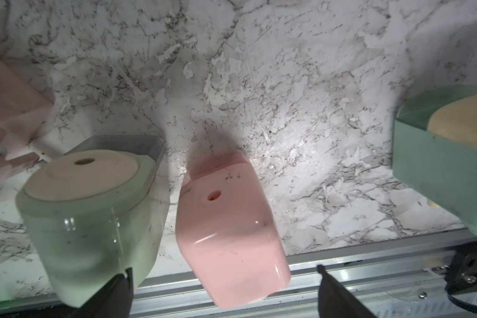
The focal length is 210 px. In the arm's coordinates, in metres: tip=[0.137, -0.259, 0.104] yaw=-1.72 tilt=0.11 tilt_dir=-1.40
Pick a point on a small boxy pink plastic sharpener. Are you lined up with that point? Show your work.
Small boxy pink plastic sharpener: pixel (228, 220)
Going straight down, the gripper lands at: (215, 255)
Error right in the picture ≈ 0.006 m
Error up in the picture ≈ 0.019 m
Picture right, in the arm's axes = (cos(yaw), sin(yaw)) = (cos(-1.72), sin(-1.72)) = (-0.149, -0.989)
Picture up, in the arm's axes = (-sin(yaw), cos(yaw)) = (0.989, -0.149)
Move = error right * picture right + error up * picture up = 0.006 * (-0.149, -0.989) + 0.019 * (0.989, -0.149) = (0.018, -0.009) m
Target = tip + move = (0.137, -0.259) + (0.018, -0.009) = (0.155, -0.268) m
Distance to move = sqrt(0.018^2 + (-0.009)^2) = 0.02012 m
Lined up (within 0.02 m)? 0.02012 >= 0.02, so no
